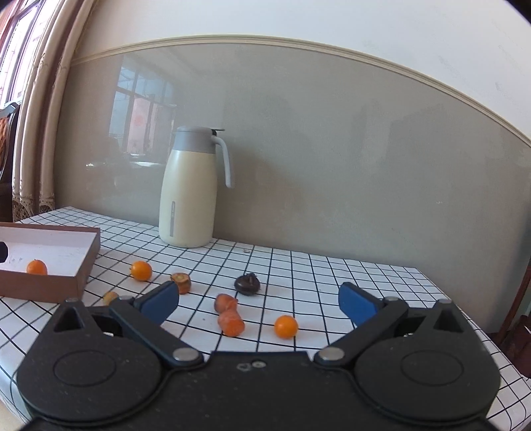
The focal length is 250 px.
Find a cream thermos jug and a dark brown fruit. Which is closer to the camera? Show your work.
Cream thermos jug: pixel (189, 192), depth ≈ 52.2 cm
Dark brown fruit: pixel (248, 283), depth ≈ 39.9 cm
Depths: 39.9 < 52.2
Closer: dark brown fruit
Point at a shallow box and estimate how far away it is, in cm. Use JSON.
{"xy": [69, 250], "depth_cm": 40.1}
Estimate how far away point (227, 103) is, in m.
0.599
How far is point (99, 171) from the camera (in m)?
0.674
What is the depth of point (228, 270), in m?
0.486
